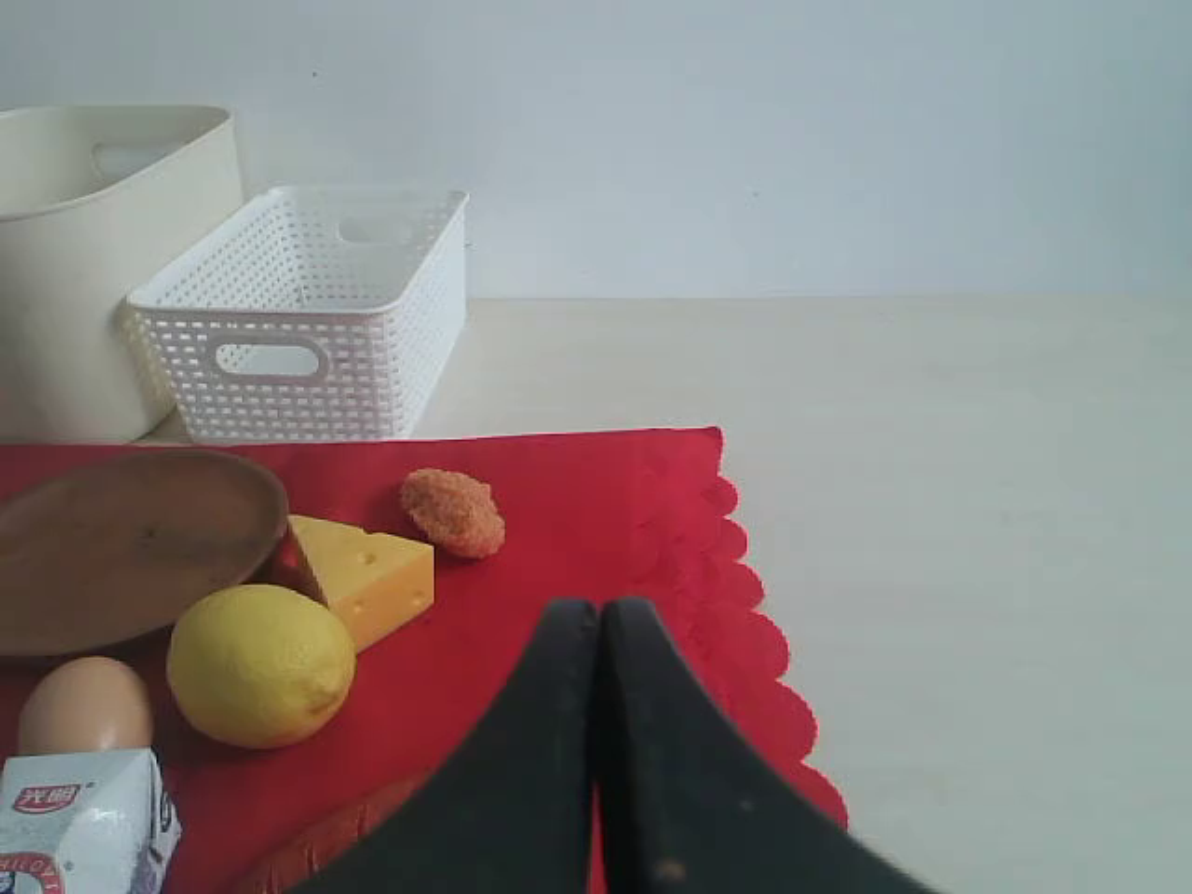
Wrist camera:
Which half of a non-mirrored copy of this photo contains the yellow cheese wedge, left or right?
left
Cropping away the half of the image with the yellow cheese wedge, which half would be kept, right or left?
right
